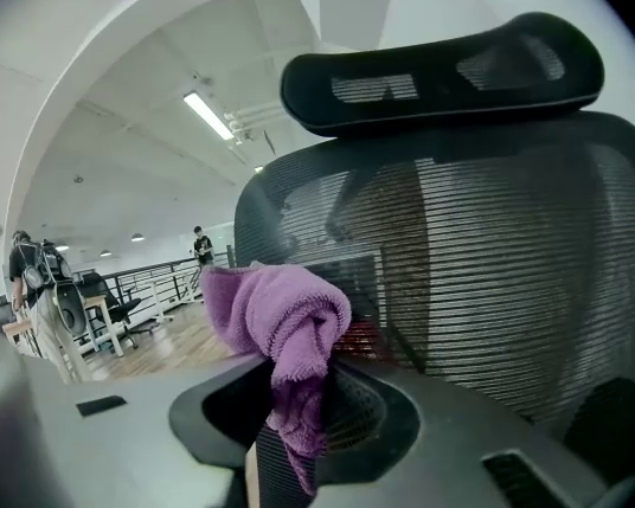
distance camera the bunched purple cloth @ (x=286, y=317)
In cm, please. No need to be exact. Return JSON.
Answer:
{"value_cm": 8}
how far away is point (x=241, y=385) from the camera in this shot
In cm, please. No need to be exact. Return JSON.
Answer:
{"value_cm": 6}
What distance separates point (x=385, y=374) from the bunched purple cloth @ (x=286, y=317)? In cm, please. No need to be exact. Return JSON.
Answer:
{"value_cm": 5}
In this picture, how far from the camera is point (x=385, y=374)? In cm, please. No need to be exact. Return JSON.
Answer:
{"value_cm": 6}
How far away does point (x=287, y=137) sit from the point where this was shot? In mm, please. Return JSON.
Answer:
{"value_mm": 3337}
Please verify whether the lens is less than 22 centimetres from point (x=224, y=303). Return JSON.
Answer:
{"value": true}
